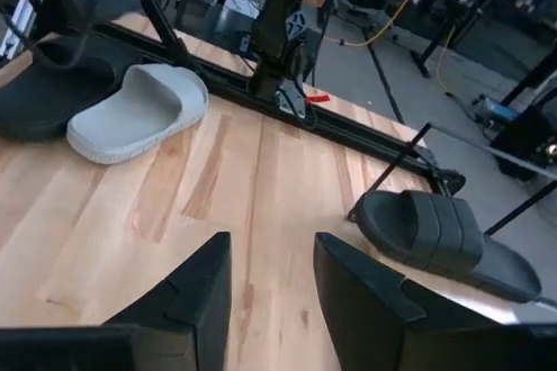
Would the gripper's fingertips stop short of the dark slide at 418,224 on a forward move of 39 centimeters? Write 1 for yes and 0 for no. 0
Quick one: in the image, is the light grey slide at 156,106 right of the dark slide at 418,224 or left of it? left
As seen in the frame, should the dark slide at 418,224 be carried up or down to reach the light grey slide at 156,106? up
